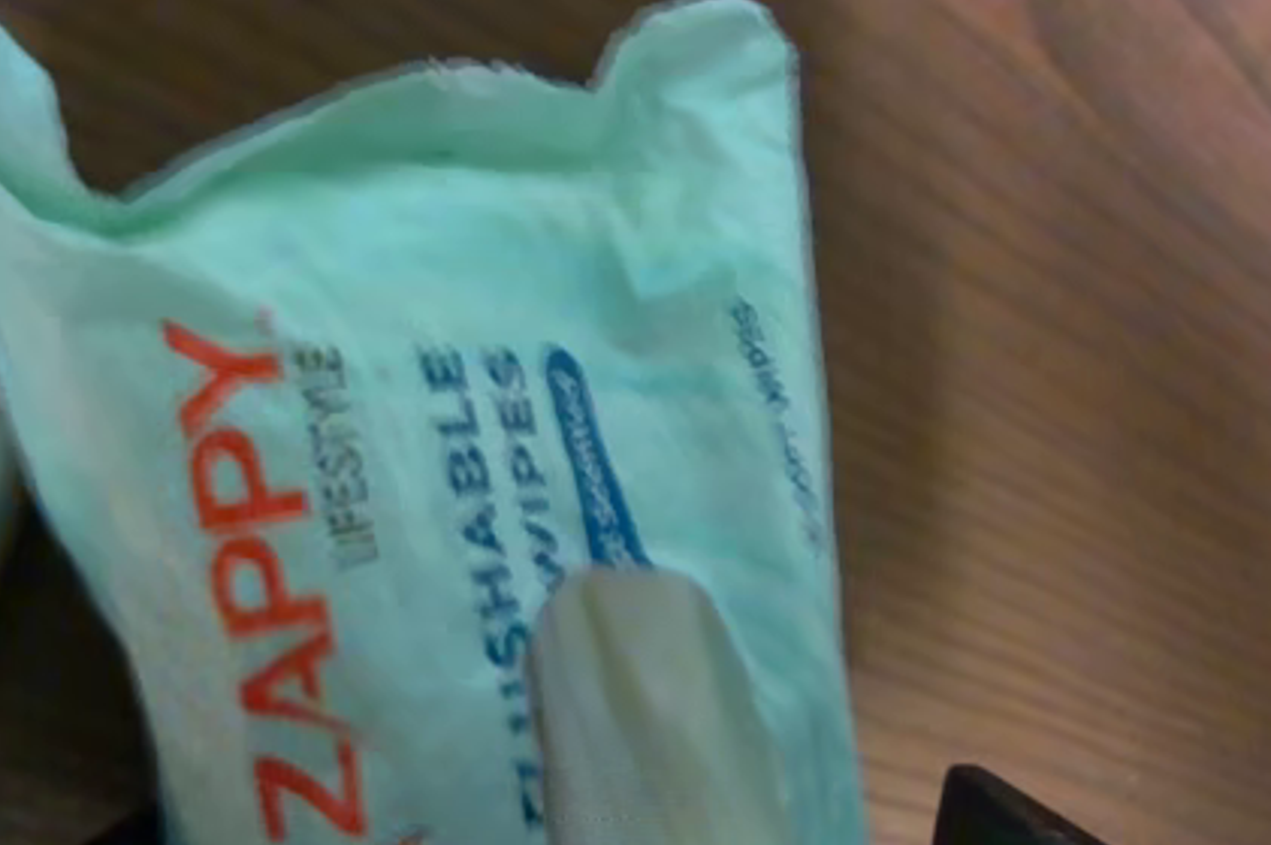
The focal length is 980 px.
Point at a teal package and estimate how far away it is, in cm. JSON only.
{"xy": [406, 360], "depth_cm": 6.2}
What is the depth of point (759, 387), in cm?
7.5
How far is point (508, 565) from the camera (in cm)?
6.4
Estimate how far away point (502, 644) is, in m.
0.063
